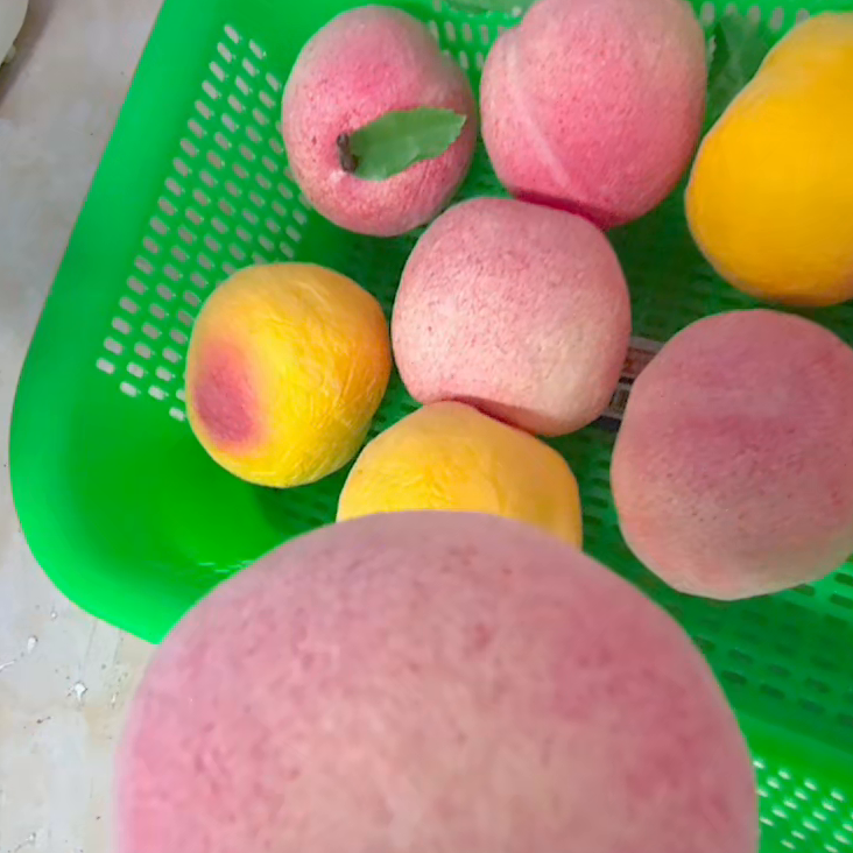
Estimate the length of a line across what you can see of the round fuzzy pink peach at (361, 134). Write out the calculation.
Real size ~ 6.8 cm
Edge pixels: (299, 185), (452, 61)
Size in pixels = sqrt((452 - 299)**2 + (185 - 61)**2) = 197 px
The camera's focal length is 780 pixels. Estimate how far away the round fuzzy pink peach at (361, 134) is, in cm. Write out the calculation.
Distance = focal length * real size / size in pixels = 780 * 6.8 / 197 = 26.9 cm
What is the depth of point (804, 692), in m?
0.254
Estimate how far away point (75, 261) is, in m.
0.270
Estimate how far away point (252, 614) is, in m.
0.080
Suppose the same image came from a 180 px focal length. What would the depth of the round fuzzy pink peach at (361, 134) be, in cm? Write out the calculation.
Distance = focal length * real size / size in pixels = 180 * 6.8 / 197 = 6.2 cm
